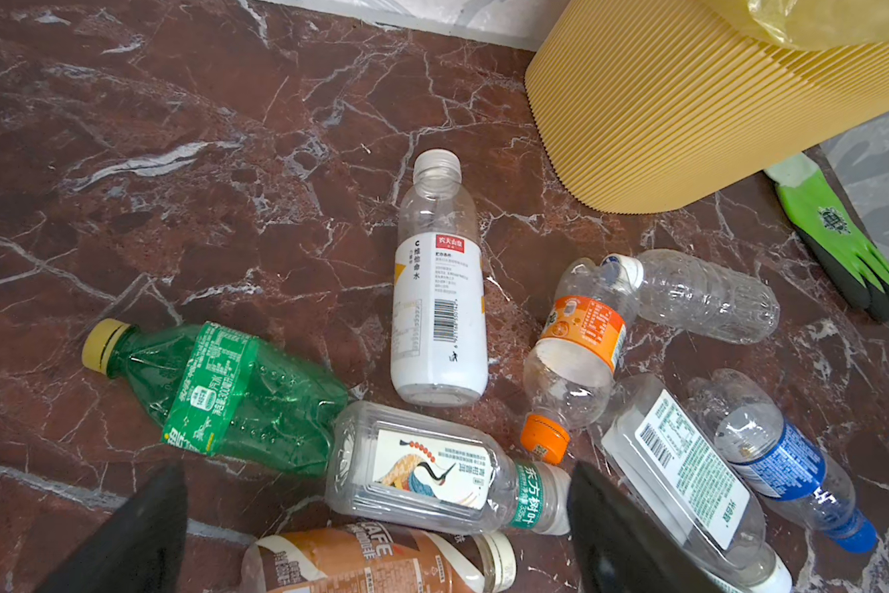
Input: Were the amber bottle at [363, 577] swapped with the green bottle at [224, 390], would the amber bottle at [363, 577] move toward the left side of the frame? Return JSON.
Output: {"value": "yes"}
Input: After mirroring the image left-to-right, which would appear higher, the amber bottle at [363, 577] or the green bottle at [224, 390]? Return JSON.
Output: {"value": "the green bottle"}
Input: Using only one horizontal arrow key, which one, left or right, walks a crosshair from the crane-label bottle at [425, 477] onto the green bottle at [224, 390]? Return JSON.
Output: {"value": "left"}
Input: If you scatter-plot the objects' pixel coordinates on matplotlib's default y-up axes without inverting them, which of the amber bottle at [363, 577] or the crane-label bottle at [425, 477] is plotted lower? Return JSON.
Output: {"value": "the crane-label bottle"}
